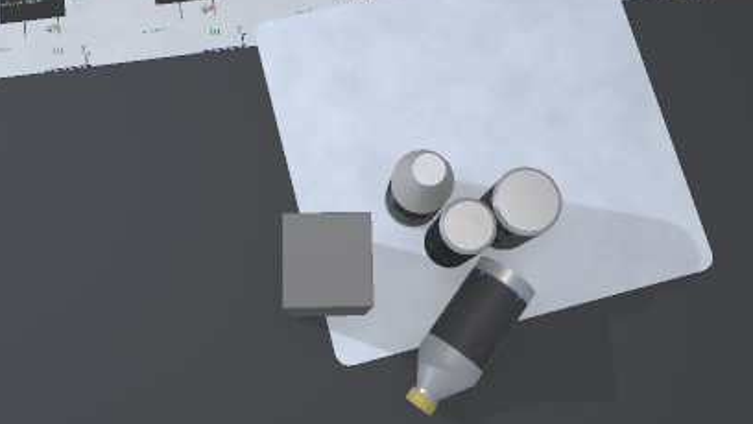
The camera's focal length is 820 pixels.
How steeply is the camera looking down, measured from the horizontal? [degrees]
80 degrees

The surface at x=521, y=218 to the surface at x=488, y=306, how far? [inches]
3.9in

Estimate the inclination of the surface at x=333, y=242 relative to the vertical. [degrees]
90 degrees

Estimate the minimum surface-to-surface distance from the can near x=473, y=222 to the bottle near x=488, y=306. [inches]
0.3in

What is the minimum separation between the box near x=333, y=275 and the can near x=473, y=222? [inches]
2.6in

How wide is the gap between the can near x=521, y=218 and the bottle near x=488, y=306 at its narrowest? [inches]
0.7in

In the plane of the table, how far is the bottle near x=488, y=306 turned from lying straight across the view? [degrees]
54 degrees

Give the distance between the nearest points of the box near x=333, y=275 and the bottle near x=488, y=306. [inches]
2.4in

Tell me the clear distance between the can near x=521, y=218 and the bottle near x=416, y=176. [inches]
1.4in

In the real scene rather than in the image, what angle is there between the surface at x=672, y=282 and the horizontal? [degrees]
6 degrees

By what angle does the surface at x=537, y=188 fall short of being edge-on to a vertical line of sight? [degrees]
90 degrees

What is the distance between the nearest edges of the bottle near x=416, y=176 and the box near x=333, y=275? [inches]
1.5in

